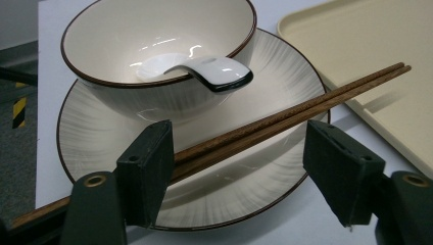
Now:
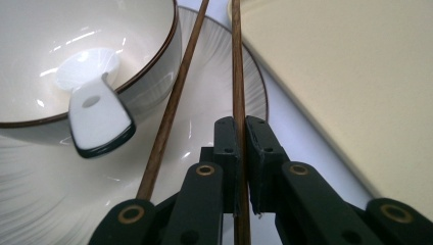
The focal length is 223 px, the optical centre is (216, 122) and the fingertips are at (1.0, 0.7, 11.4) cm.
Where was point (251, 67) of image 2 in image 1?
[307, 70]
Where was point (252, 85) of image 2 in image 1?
[309, 84]
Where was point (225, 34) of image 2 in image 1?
[281, 43]
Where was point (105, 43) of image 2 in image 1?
[181, 50]
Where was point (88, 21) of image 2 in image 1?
[171, 29]
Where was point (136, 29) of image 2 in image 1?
[209, 38]
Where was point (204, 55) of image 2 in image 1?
[260, 63]
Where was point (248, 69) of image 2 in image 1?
[305, 72]
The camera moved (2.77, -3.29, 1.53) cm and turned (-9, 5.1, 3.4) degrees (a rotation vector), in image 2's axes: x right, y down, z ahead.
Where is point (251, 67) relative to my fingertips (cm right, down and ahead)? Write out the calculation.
In image 1: (307, 70)
Lens distortion: small
Without the rotation = (307, 70) rotated by (9, -5.1, -3.4) degrees = (284, 29)
Disparity in y = 29 - 67 = -38 px
Pixels from centre = 29 - 122 = -93 px
Depth = (focal length · move down - pixels from centre · move ahead) / disparity = (223 · (-3.29) - (-93) · 1.53) / (-38) = (-733.67 - (-142.29)) / (-38) = -591.38 / (-38) = 15.6 cm
Right of the camera = (x - centre x) · depth / focal length = (251 - 216) · 15.6 / 223 = 2.4 cm
Down from the camera = (y - centre y) · depth / focal length = (67 - 122) · 15.6 / 223 = -3.8 cm
Offset = (right, down, depth) - fingertips = (2.4, -3.8, 15.6) - (1.0, 0.7, 11.4) = (1.4, -4.5, 4.2) cm
Would the fingertips close on that exact spot? no
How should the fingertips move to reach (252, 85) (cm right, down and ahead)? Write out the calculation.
In image 1: (309, 84)
Lens distortion: small
Without the rotation = (309, 84) rotated by (9, -5.1, -3.4) degrees = (286, 44)
Disparity in y = 44 - 85 = -41 px
Pixels from centre = 44 - 122 = -78 px
Depth = (focal length · move down - pixels from centre · move ahead) / disparity = (223 · (-3.29) - (-78) · 1.53) / (-41) = (-733.67 - (-119.34)) / (-41) = -614.33 / (-41) = 15.0 cm
Right of the camera = (x - centre x) · depth / focal length = (252 - 216) · 15.0 / 223 = 2.4 cm
Down from the camera = (y - centre y) · depth / focal length = (85 - 122) · 15.0 / 223 = -2.5 cm
Offset = (right, down, depth) - fingertips = (2.4, -2.5, 15.0) - (1.0, 0.7, 11.4) = (1.4, -3.2, 3.6) cm
Would the fingertips close on that exact spot? no
